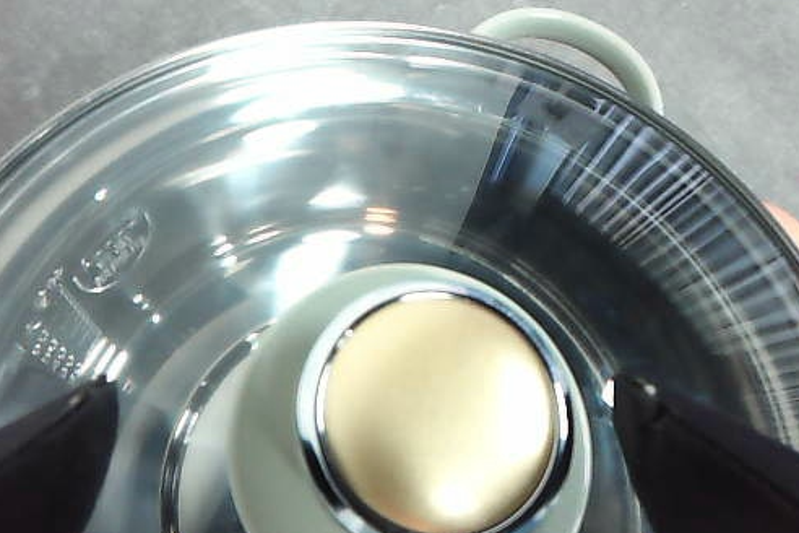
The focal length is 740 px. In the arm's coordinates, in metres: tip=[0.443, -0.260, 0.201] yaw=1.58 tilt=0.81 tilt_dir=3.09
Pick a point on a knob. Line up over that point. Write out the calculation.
Knob: pixel (427, 416)
Going straight down, the gripper lands at: (365, 395)
Offset right in the picture ≈ 0.010 m
Offset up in the picture ≈ -0.005 m
Picture right, in the arm's axes = (cos(yaw), sin(yaw)) = (cos(1.58), sin(1.58)) = (-0.009, 1.000)
Picture up, in the arm's axes = (-sin(yaw), cos(yaw)) = (-1.000, -0.009)
Move = offset right · picture right + offset up · picture up = 0.010 · (-0.009, 1.000) + (-0.005) · (-1.000, -0.009) = (0.005, 0.010) m
New position = tip + move = (0.443, -0.260) + (0.005, 0.010) = (0.448, -0.250) m
Distance to move = √(0.005² + 0.010²) = 0.011 m
Already lined up (within 0.02 m)? 0.011 < 0.02, so yes
